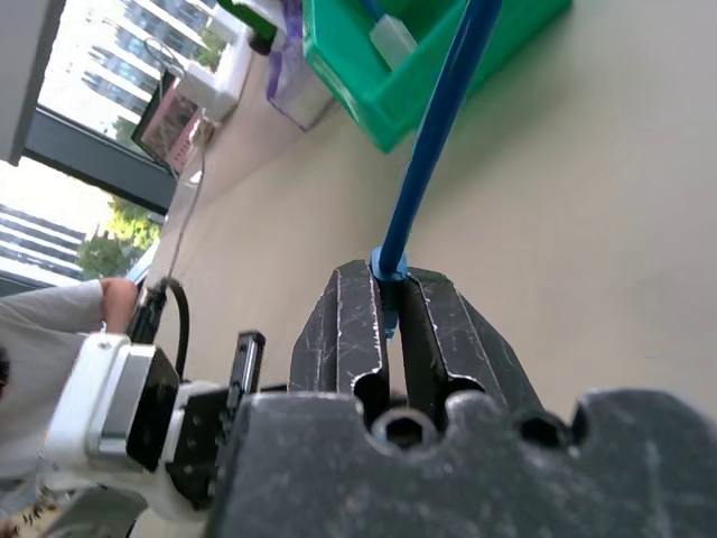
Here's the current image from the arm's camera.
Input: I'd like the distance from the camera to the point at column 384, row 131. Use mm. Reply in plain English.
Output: The estimated depth of the point at column 384, row 131 from the camera is 242 millimetres.
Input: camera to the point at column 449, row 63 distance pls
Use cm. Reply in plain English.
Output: The camera is separated from the point at column 449, row 63 by 7.3 centimetres.
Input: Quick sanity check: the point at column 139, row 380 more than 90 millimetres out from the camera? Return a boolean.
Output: true
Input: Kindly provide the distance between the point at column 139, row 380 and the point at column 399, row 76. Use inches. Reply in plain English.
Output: The direct distance between the point at column 139, row 380 and the point at column 399, row 76 works out to 7.3 inches.
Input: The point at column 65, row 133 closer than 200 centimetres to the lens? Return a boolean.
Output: true
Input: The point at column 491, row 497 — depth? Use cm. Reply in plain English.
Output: In this image, the depth of the point at column 491, row 497 is roughly 4.0 centimetres.
